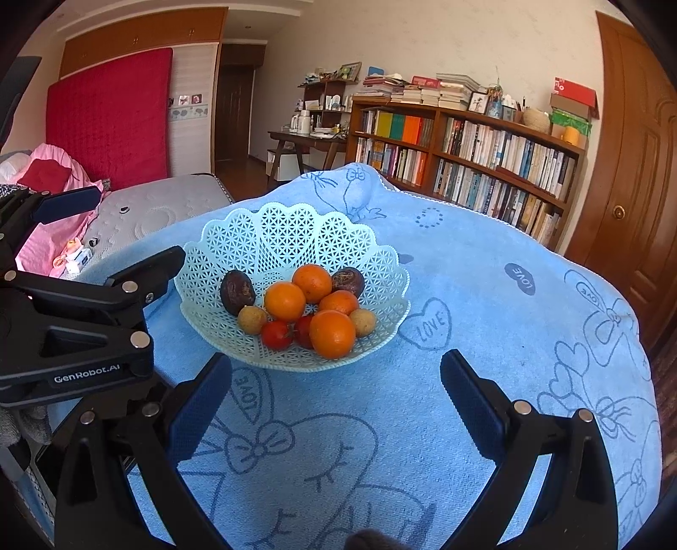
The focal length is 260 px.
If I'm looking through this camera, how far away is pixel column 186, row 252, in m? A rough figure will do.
0.21 m from the camera.
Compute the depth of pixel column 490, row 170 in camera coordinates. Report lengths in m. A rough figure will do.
It's roughly 1.02 m from the lens.
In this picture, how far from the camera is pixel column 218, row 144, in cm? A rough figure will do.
Maybe 444 cm.
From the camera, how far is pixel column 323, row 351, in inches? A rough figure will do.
Pixel column 323, row 351 sits about 7 in away.
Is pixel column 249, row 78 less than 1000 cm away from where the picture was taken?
yep
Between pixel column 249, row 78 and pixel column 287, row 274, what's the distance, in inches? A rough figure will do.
235 in or so.
